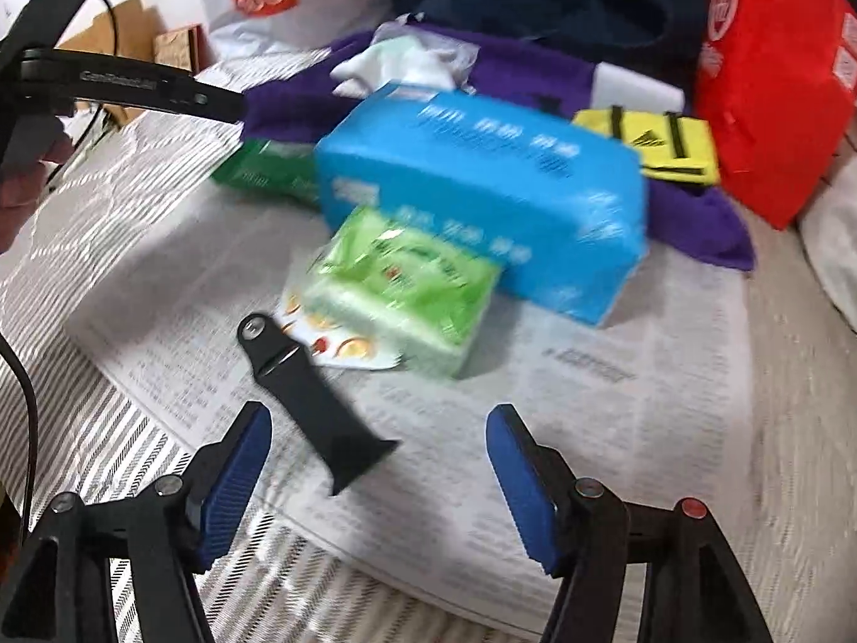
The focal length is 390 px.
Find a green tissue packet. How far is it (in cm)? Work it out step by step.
Pixel: (403, 291)
Edges: (318, 255), (478, 326)
Apparent size = √((478 - 318)² + (326 - 255)²) = 175 px
Physical size ≈ 7.4 cm
Distance from the camera = focal length × physical size / apparent size = 390 × 7.4 / 175 = 16.5 cm
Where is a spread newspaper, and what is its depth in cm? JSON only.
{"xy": [592, 404], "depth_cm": 14.8}
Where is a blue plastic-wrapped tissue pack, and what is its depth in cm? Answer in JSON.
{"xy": [488, 197], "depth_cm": 15.0}
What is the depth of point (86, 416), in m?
0.160
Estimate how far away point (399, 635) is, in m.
0.105
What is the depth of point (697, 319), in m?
0.165
